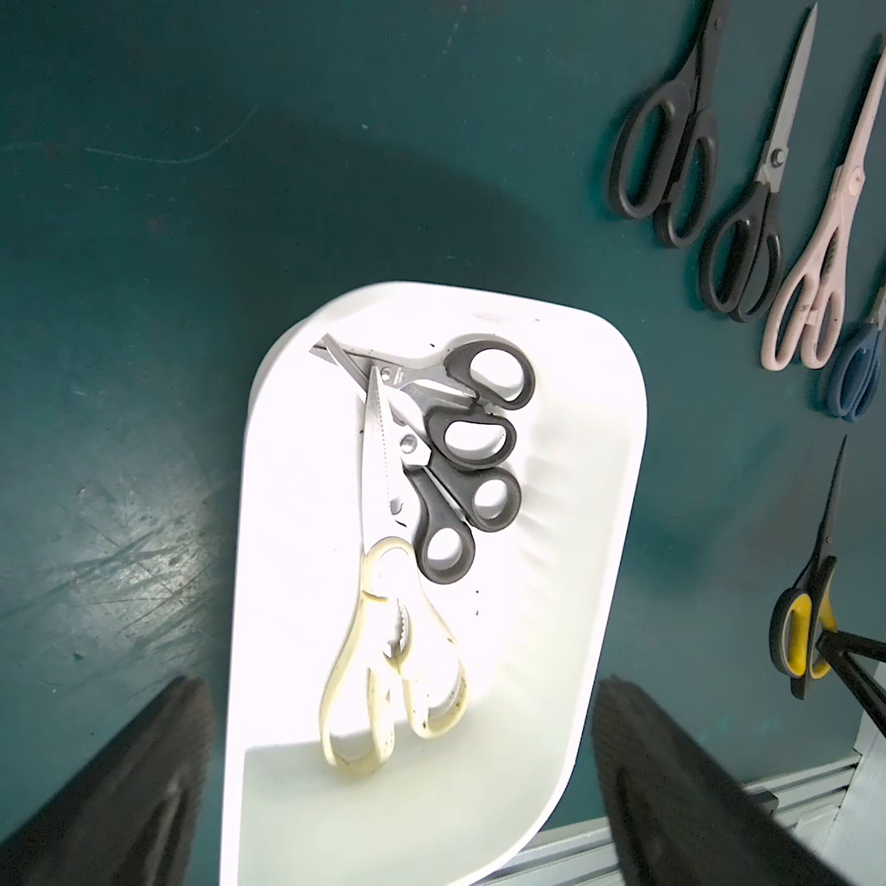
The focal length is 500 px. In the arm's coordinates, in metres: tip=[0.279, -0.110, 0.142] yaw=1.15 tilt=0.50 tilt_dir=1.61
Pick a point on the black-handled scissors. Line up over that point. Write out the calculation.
Black-handled scissors: pixel (684, 97)
Spot straight below the gripper: (269, 487)
Offset right in the image ≈ 0.211 m
Offset up in the image ≈ 0.162 m
Image right, in the arm's axes = (cos(yaw), sin(yaw)) = (cos(1.15), sin(1.15)) = (0.408, 0.913)
Image up, in the arm's axes = (-sin(yaw), cos(yaw)) = (-0.913, 0.408)
Move = offset right × image right + offset up × image up = 0.211 × (0.408, 0.913) + 0.162 × (-0.913, 0.408) = (-0.062, 0.259) m
Goal = tip + move = (0.279, -0.110) + (-0.062, 0.259) = (0.217, 0.149) m
Length of the move = √((-0.062)² + 0.259²) = 0.266 m
Lined up before the move (within 0.02 m)? 0.266 ≥ 0.02, so no
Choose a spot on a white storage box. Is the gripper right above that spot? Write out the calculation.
White storage box: pixel (423, 822)
Spot straight below the gripper: (269, 487)
Offset right in the image ≈ 0.059 m
Offset up in the image ≈ -0.169 m
Image right, in the arm's axes = (cos(yaw), sin(yaw)) = (cos(1.15), sin(1.15)) = (0.408, 0.913)
Image up, in the arm's axes = (-sin(yaw), cos(yaw)) = (-0.913, 0.408)
Move = offset right × image right + offset up × image up = 0.059 × (0.408, 0.913) + (-0.169) × (-0.913, 0.408) = (0.178, -0.015) m
Goal = tip + move = (0.279, -0.110) + (0.178, -0.015) = (0.457, -0.125) m
Length of the move = √(0.178² + (-0.015)²) = 0.179 m
Lined up (within 0.02 m)? 0.179 ≥ 0.02, so no
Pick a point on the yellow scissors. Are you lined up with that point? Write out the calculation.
Yellow scissors: pixel (802, 616)
Spot straight below the gripper: (269, 487)
Offset right in the image ≈ 0.352 m
Offset up in the image ≈ -0.134 m
Image right, in the arm's axes = (cos(yaw), sin(yaw)) = (cos(1.15), sin(1.15)) = (0.408, 0.913)
Image up, in the arm's axes = (-sin(yaw), cos(yaw)) = (-0.913, 0.408)
Move = offset right × image right + offset up × image up = 0.352 × (0.408, 0.913) + (-0.134) × (-0.913, 0.408) = (0.266, 0.267) m
Goal = tip + move = (0.279, -0.110) + (0.266, 0.267) = (0.545, 0.157) m
Length of the move = √(0.266² + 0.267²) = 0.377 m
Lined up (within 0.02 m)? 0.377 ≥ 0.02, so no
